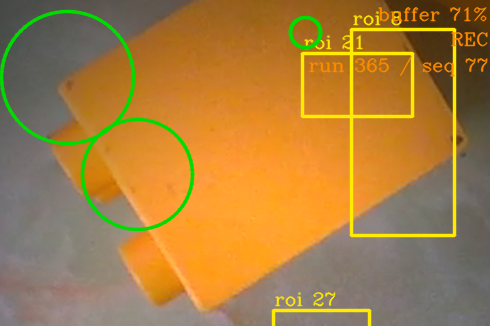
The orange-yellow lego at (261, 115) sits 8.5 cm from the camera.
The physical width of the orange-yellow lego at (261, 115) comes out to 3.8 cm.
